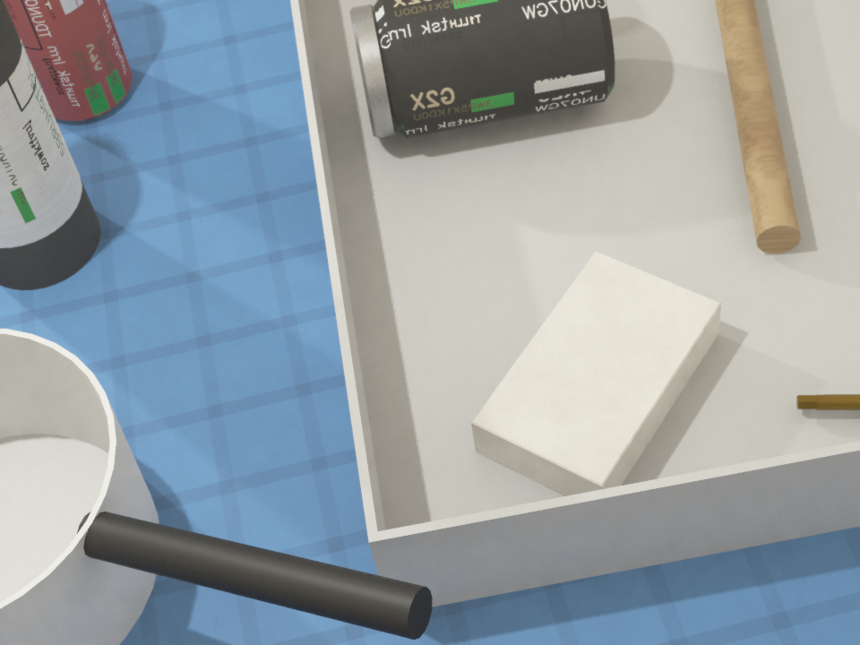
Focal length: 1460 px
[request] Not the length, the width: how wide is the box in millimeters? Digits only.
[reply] 81
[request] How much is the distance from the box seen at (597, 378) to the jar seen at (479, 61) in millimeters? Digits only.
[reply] 213
